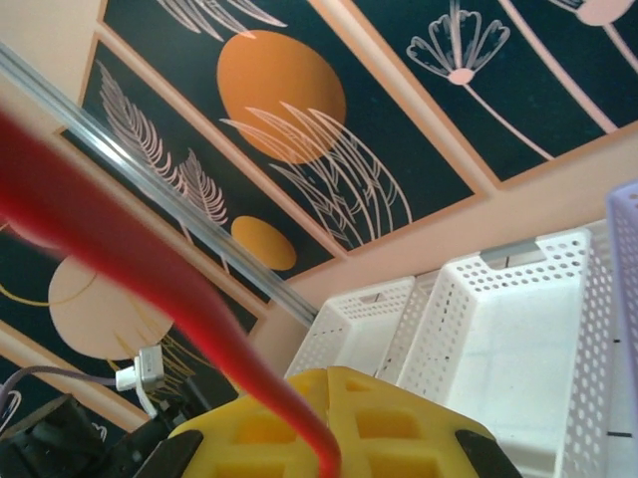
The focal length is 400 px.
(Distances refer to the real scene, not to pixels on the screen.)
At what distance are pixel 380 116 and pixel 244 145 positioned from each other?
27.7cm

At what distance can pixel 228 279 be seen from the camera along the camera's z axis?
3.207ft

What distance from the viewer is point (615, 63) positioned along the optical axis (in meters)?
0.421

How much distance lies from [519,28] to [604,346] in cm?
35.2

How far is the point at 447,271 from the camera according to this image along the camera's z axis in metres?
0.588

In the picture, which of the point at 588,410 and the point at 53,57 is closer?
the point at 588,410

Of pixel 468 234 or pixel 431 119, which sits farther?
pixel 468 234

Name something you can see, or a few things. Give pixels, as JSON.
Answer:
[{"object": "red cable", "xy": [150, 264]}]

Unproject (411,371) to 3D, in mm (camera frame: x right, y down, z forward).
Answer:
(119, 165, 504)

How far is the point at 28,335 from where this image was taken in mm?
707

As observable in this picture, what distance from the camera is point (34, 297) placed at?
28.73 inches

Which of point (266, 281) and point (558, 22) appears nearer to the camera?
point (558, 22)

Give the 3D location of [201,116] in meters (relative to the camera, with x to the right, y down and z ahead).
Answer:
(-0.215, -0.235, 0.723)

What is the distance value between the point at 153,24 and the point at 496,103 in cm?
53.6

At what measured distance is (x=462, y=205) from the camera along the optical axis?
0.632 metres

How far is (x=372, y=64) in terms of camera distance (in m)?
0.529

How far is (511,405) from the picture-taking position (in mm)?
447

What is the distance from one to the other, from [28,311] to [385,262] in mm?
683
